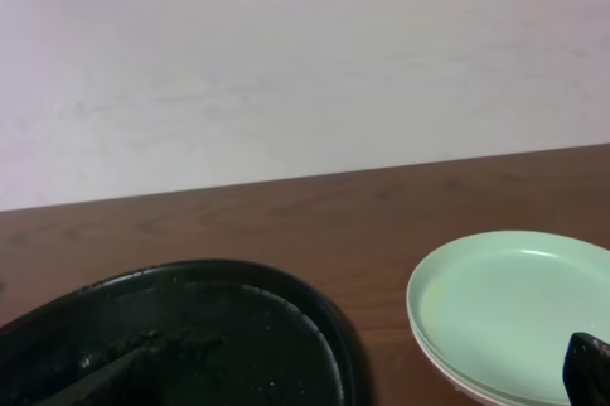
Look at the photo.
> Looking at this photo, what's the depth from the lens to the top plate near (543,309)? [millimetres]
323
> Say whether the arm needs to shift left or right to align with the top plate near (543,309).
right
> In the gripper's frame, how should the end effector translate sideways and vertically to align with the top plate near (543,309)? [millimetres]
right 152, down 124
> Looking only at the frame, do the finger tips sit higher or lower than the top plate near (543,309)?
lower
